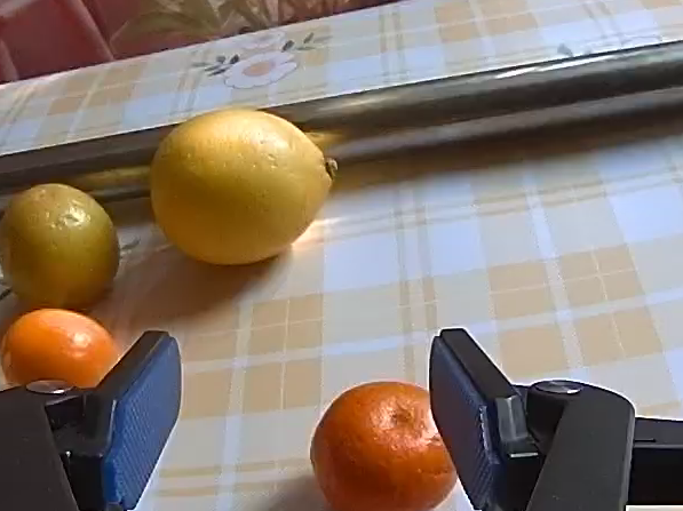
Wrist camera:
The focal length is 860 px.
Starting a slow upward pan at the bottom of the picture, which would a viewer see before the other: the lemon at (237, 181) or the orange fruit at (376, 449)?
The orange fruit
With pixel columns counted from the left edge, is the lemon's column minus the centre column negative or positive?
Negative
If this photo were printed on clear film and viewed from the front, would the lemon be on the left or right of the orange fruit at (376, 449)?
Left
